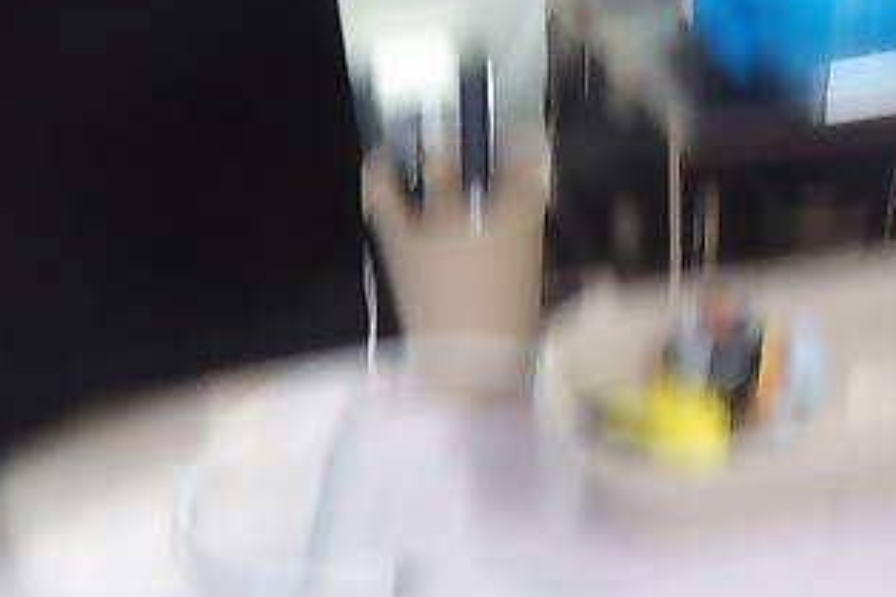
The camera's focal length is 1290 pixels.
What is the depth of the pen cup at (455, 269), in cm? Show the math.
Real span ≈ 9.1 cm
Endpoints: (455, 169), (455, 389)
Span in the image = 389 − 169 = 220 px
Distance from the camera = focal length × real span / span in the image = 1290 × 9.1 / 220 = 53.4 cm
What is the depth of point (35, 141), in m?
0.43
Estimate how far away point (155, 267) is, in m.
0.49
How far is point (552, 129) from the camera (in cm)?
63.7
